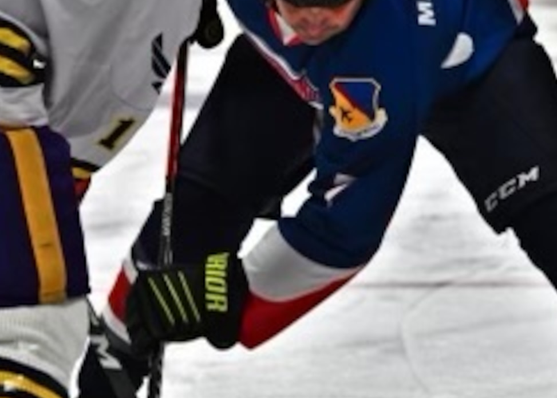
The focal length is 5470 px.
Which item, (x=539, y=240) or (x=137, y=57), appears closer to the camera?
(x=137, y=57)

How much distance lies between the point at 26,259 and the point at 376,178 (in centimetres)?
116

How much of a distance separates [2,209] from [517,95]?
168 cm

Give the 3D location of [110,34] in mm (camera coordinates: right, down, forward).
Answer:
(-179, -175, 5826)

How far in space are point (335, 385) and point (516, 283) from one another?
1717 mm

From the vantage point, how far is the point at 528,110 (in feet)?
23.6

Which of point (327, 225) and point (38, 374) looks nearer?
point (38, 374)

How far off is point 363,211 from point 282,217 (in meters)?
0.38

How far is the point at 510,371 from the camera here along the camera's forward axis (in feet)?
29.0

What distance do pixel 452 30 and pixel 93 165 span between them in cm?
83

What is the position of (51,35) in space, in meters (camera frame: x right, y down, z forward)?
(-0.24, -0.17, 5.72)

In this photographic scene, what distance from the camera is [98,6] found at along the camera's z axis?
5.73 meters

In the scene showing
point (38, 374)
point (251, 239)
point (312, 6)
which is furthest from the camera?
point (251, 239)

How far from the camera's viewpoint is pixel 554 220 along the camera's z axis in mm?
7082

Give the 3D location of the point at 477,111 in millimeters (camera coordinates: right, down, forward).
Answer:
(260, -115, 7172)

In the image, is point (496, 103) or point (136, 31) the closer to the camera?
point (136, 31)

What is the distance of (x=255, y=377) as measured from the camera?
8.75 meters

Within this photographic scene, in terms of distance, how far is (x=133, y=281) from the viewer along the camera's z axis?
7203 mm

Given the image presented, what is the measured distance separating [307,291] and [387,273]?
3467mm

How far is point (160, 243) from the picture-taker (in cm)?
719

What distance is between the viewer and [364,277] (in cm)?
1032

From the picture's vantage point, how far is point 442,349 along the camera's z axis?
9.15 metres

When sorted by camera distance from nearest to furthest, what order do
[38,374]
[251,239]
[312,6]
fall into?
[38,374] → [312,6] → [251,239]
